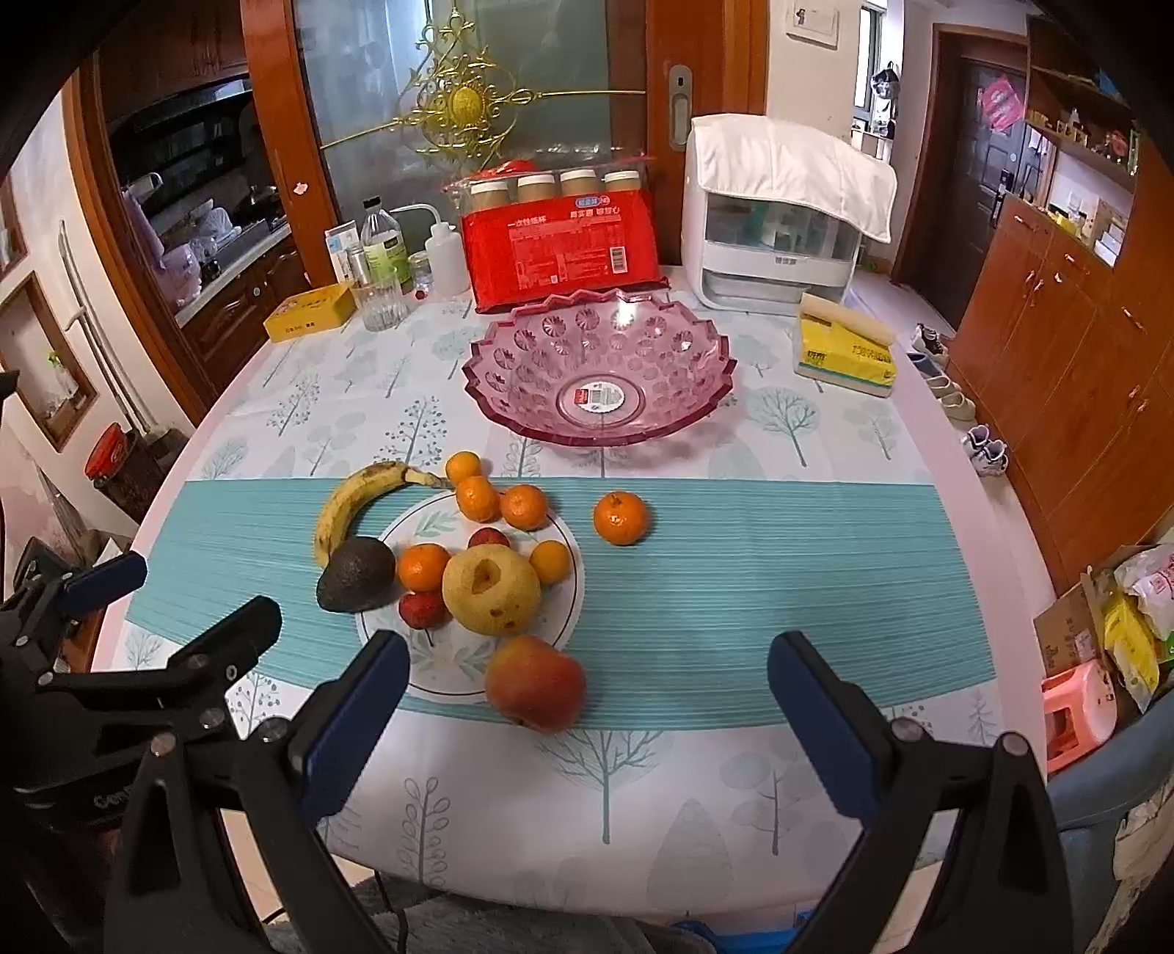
**After a horizontal flip of the image, would the tangerine located at 621,514 sit on the left side of the banana?**
yes

**To slip past the banana without contact, should the gripper travel along the left or right part of the frame?**
right

